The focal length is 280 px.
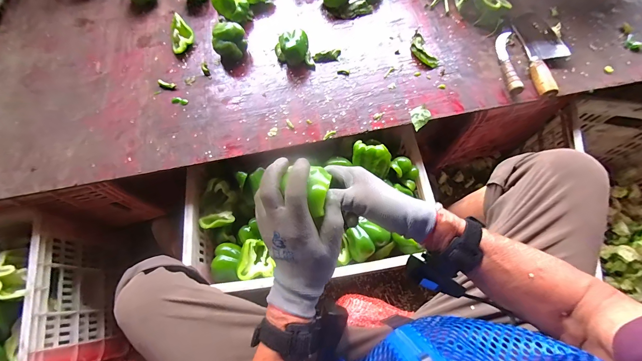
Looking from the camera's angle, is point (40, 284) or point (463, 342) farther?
point (40, 284)

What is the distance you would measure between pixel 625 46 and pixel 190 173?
0.993m

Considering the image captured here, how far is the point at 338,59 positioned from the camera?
646mm

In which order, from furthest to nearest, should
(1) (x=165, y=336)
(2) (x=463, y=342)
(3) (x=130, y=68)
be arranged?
1. (3) (x=130, y=68)
2. (1) (x=165, y=336)
3. (2) (x=463, y=342)

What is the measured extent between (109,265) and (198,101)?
530 millimetres

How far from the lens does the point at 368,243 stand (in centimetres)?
52.3

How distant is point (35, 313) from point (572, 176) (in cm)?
96.9

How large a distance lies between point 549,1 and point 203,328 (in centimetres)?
98.2

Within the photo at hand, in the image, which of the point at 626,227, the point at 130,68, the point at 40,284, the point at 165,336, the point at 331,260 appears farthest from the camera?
the point at 626,227

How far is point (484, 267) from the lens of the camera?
31.4cm

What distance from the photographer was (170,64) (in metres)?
0.658

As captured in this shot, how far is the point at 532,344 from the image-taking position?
0.238 metres

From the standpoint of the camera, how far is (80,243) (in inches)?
27.43

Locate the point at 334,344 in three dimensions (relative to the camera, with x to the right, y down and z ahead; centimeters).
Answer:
(1.6, 19.3, 33.0)

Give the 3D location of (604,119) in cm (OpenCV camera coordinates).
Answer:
(68.1, -14.6, 67.6)

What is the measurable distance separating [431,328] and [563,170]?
0.341 metres

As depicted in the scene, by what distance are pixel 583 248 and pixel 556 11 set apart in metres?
0.596

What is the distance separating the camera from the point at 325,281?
12.12 inches

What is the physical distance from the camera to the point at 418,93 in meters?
0.589

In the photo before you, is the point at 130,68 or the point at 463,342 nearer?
the point at 463,342

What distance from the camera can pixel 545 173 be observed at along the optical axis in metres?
0.436

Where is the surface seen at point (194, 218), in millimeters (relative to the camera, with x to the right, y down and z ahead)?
(-268, 80, 594)
